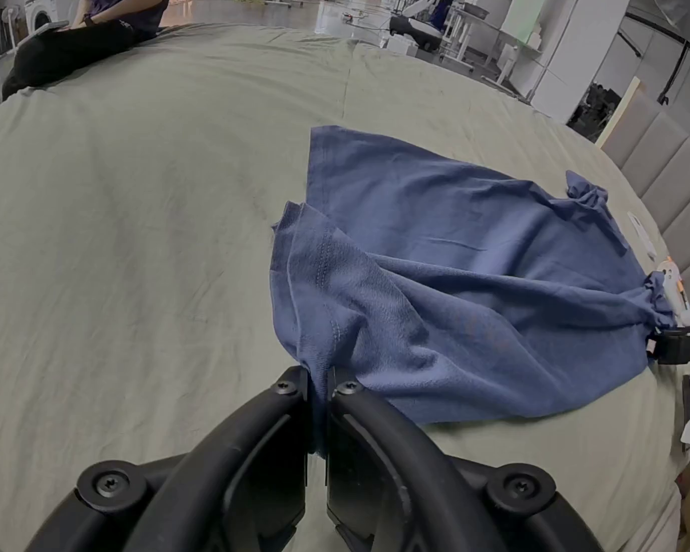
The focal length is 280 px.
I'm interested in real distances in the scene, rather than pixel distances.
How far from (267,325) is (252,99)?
320 mm

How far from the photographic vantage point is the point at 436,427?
0.16 meters

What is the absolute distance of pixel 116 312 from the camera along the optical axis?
14.9 centimetres

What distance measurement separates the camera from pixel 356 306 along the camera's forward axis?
0.16 m

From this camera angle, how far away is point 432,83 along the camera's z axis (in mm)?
543

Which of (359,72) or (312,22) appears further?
(312,22)

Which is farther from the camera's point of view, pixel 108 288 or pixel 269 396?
pixel 108 288

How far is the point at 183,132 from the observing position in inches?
10.19

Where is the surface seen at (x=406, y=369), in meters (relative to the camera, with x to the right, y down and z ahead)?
(0.034, 0.052, 0.151)

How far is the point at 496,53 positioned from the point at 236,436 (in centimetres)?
564.4

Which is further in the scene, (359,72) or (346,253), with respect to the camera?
(359,72)

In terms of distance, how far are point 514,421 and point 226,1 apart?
611.4 cm

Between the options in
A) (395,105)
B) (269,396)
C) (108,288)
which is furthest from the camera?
(395,105)

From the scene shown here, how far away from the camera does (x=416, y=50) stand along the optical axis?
7.265ft

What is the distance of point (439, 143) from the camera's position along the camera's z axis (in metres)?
0.37

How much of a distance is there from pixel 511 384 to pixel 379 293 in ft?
0.38

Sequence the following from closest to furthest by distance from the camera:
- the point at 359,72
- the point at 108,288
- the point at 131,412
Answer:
the point at 131,412 < the point at 108,288 < the point at 359,72

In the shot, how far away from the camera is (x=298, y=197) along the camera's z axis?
0.24m

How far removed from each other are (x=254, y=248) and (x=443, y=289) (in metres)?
0.14

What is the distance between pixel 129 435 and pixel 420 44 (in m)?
4.06

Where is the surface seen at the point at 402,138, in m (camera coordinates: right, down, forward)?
(0.081, -0.183, 0.350)

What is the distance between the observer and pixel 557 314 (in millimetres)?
201

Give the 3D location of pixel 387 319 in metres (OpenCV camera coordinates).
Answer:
(0.024, 0.024, 0.158)
